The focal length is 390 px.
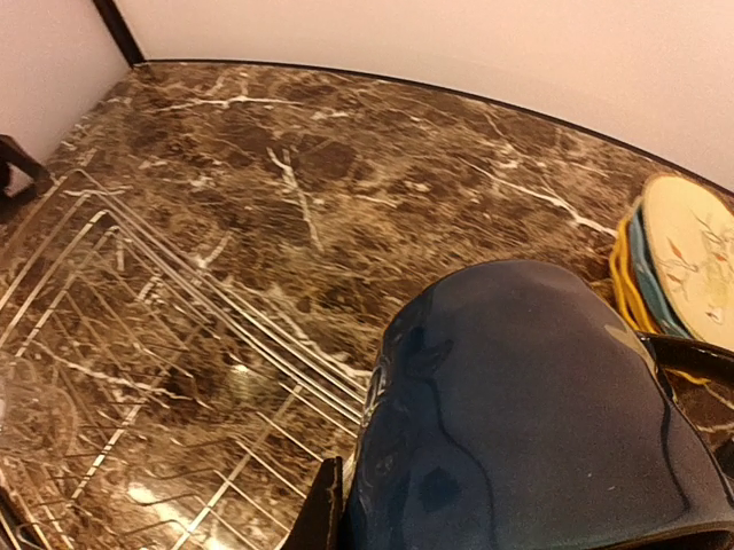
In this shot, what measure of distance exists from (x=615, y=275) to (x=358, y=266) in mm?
242

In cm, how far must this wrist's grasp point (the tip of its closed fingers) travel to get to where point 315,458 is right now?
22.2

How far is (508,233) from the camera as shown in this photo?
14.35 inches

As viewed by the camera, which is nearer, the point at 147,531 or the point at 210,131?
the point at 147,531

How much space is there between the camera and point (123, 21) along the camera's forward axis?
587mm

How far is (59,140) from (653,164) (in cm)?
96.5

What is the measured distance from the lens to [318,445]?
0.972 feet

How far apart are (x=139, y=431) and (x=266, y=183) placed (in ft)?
0.966

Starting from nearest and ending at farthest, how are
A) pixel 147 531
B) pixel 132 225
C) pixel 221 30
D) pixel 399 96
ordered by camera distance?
1. pixel 147 531
2. pixel 132 225
3. pixel 399 96
4. pixel 221 30

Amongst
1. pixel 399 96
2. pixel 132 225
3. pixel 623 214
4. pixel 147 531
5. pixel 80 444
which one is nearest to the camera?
pixel 147 531

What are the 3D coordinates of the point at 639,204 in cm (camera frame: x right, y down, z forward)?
(24.4, -6.1, 27.5)

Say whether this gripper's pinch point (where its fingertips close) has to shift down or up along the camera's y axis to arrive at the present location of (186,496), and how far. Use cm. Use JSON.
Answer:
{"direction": "down", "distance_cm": 14.0}

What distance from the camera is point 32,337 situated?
37.4 centimetres

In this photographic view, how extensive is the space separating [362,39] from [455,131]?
0.199 m

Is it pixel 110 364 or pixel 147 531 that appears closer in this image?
pixel 147 531

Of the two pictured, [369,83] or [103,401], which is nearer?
[103,401]

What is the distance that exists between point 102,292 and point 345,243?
0.944ft

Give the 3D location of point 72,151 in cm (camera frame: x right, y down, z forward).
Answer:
(-49.1, -21.5, 53.5)

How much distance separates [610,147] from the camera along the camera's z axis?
1.324ft

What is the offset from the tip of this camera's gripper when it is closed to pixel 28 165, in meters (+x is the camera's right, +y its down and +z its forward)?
(-0.217, -0.125, 0.096)

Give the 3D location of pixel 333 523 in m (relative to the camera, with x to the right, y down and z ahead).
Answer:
(-0.004, 0.048, 0.066)

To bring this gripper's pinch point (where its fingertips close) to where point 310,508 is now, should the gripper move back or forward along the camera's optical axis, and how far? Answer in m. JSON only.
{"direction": "back", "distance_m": 0.025}

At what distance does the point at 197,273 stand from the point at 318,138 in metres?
0.213

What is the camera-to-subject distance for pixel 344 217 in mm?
394

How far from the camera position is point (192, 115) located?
51.5 centimetres

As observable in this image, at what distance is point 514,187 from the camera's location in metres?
0.389

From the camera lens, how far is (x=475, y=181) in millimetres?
398
